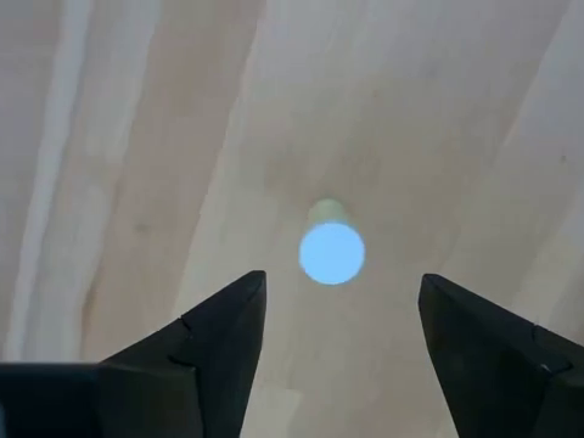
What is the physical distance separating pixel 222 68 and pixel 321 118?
57mm

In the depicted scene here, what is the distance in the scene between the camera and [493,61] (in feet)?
0.63

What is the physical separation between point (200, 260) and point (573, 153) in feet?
0.70

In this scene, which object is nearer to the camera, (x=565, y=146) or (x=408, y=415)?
(x=565, y=146)

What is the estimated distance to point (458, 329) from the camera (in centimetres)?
8.1

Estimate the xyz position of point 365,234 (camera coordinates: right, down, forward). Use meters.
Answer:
(0.042, 0.009, 0.221)

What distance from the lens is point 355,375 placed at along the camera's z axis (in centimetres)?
24.6

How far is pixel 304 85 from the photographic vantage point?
202 mm

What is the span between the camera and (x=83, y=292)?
0.791 ft

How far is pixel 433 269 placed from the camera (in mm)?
224

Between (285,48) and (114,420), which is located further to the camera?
(285,48)

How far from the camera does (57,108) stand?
0.21 meters

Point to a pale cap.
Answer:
(331,253)

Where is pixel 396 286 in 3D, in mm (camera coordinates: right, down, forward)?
(61, 40, 228)

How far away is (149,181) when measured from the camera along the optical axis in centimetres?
22.1

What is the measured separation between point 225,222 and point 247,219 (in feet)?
0.04

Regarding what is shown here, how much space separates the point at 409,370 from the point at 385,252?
0.267ft

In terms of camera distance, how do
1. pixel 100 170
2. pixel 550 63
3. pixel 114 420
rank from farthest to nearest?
pixel 100 170 → pixel 550 63 → pixel 114 420
